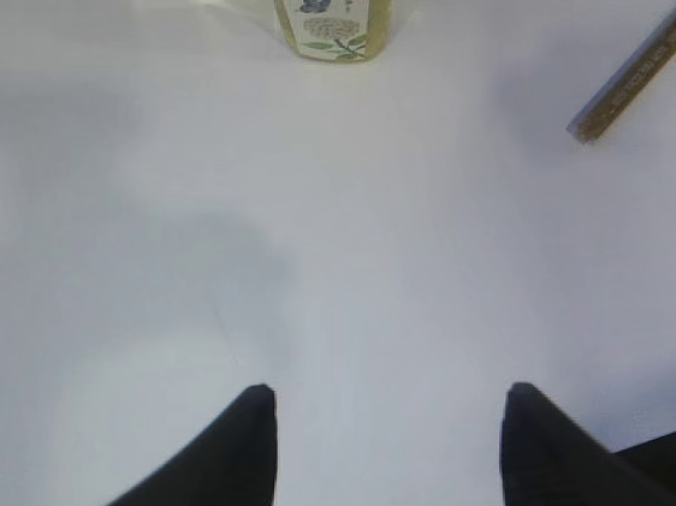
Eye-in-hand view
In the end effector's own frame, reaching the gold glue pen near (x=621, y=90) takes a move of 13.3 cm to the right, 4.7 cm up and 25.1 cm forward.
In the end effector's own frame, reaching the bottle near (x=334, y=30) takes a move of 2.5 cm to the left, 7.8 cm up and 21.6 cm forward.
